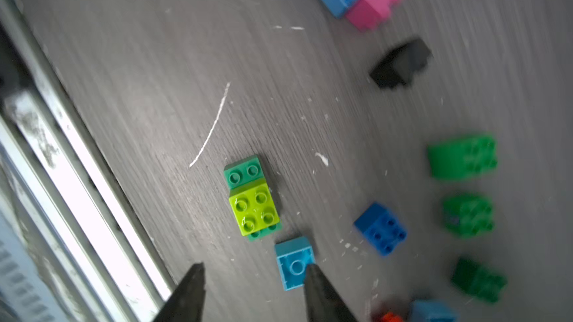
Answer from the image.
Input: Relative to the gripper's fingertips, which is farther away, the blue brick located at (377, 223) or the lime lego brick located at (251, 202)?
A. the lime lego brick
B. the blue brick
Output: B.
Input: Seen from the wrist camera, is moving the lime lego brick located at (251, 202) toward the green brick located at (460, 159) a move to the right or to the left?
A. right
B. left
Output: A.
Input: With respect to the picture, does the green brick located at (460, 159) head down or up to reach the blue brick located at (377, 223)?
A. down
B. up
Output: A.
